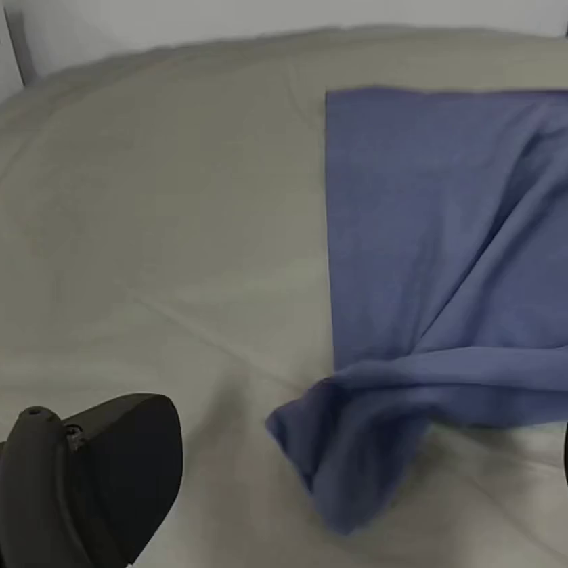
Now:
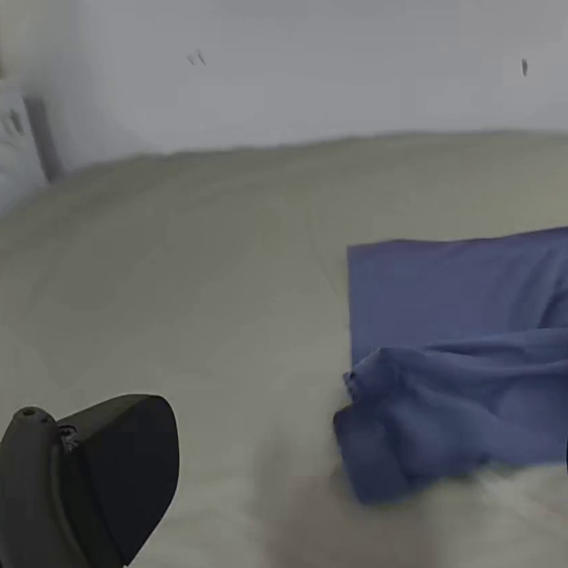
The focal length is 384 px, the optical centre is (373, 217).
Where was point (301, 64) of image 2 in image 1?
out of view
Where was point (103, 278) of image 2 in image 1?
[76, 141]
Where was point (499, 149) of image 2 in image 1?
[484, 40]
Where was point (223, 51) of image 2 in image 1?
out of view
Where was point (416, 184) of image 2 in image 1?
[398, 58]
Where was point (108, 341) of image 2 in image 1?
[75, 186]
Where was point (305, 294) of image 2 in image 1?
[283, 130]
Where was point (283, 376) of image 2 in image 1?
[255, 191]
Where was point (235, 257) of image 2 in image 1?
[211, 109]
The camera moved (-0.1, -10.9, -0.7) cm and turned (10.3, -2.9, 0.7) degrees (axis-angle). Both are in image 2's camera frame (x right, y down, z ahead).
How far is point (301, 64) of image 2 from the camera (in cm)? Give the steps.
Match in image 1: out of view, so can't triangulate
Depth: about 102.8 cm
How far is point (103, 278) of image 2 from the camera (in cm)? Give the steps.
Match in image 1: (76, 141)
Lens distortion: too large to triangulate
Depth: about 46.0 cm
